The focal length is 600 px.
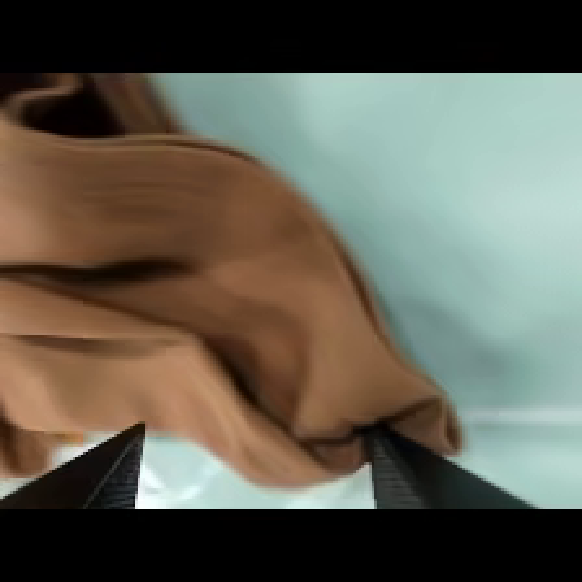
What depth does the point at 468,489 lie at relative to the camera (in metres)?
0.14

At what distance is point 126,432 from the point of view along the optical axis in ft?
0.60

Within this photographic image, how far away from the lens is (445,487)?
144 millimetres

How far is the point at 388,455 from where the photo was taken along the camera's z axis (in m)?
0.17

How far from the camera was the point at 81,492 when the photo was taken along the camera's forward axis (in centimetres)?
14.1

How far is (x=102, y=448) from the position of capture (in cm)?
16.8

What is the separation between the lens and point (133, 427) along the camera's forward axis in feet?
0.61

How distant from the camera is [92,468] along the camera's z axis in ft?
0.50
